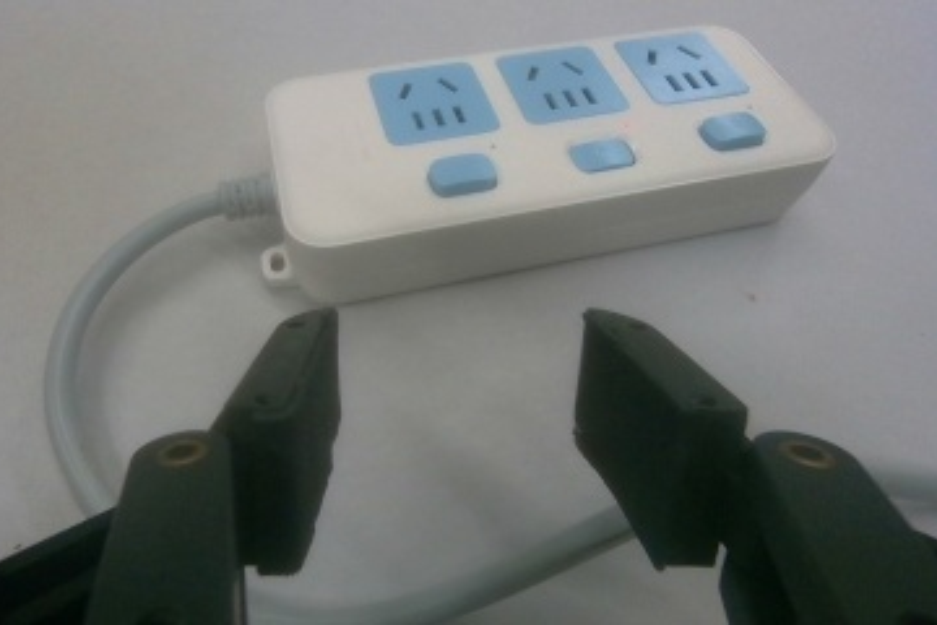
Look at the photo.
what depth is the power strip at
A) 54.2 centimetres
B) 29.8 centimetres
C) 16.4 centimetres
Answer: C
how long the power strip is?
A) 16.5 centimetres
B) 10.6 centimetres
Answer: A
